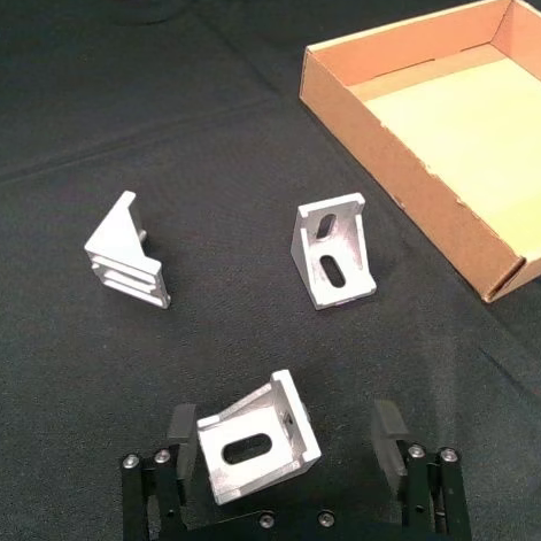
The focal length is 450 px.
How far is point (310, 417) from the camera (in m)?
0.214
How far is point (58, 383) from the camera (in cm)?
21.6
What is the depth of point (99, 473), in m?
0.196
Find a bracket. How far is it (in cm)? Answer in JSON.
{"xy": [255, 456], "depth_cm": 19.8}
